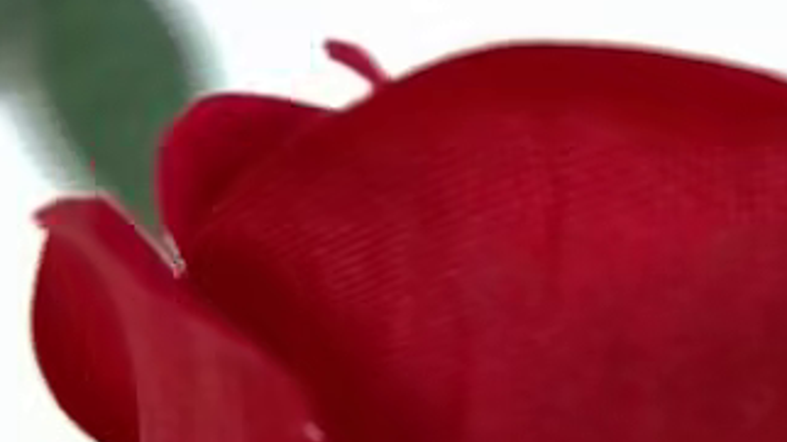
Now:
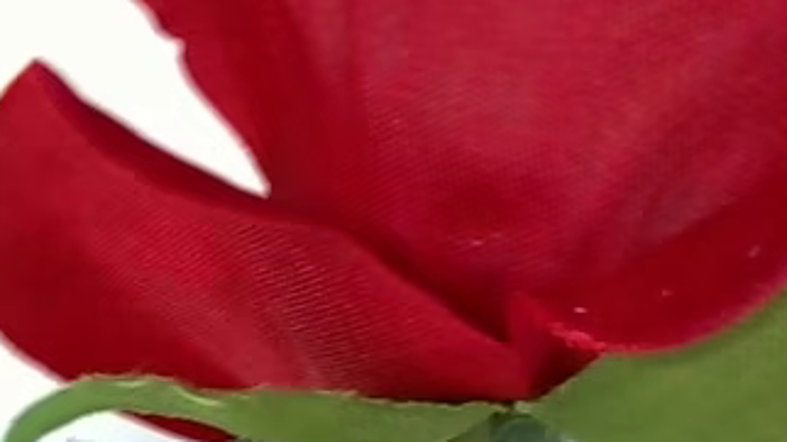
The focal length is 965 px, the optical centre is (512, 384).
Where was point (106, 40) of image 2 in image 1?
out of view
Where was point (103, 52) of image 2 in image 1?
out of view
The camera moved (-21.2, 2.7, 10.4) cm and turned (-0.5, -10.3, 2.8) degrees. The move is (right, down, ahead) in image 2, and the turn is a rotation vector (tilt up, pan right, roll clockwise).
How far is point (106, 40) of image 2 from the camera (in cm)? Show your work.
Same point in image 1: out of view, so can't triangulate
Depth by eye ≈ 18.5 cm
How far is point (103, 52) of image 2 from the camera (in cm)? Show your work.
Same point in image 1: out of view, so can't triangulate
Depth by eye ≈ 18.5 cm
